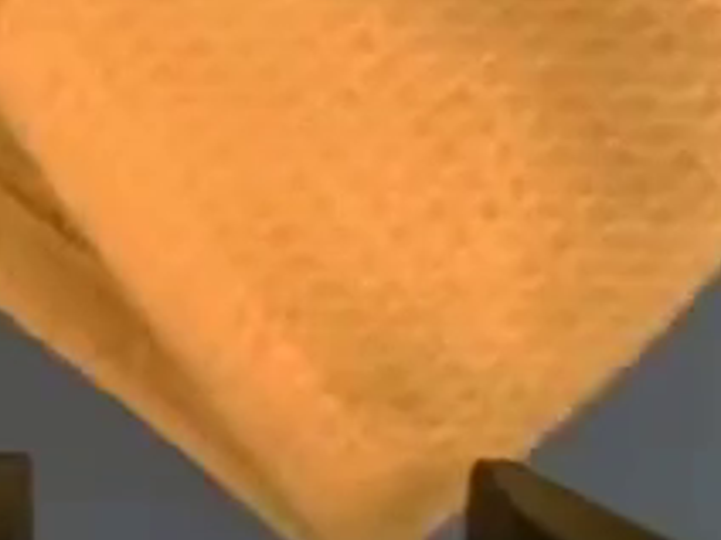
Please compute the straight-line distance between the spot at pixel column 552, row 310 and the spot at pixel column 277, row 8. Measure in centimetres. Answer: ~4.4 centimetres.
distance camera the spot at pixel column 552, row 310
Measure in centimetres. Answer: ~12.5 centimetres.
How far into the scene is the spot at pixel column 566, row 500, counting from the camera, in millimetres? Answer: ~98 millimetres.
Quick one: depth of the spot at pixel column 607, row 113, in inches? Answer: ~4.8 inches.
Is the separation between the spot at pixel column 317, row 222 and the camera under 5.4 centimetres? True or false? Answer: False.
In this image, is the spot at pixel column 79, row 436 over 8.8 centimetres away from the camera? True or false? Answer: True.
